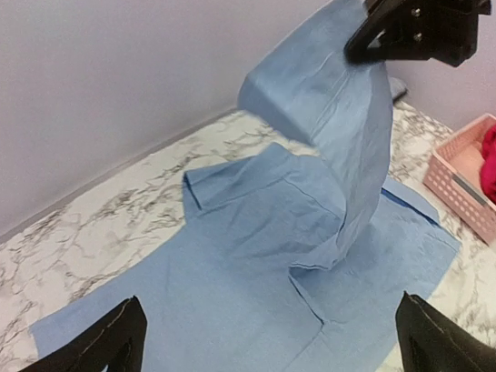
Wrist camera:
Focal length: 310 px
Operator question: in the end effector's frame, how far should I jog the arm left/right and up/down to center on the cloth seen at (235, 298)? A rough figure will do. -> 5 centimeters left; 25 centimeters down
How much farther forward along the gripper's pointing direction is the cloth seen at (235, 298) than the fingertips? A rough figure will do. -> roughly 21 centimeters
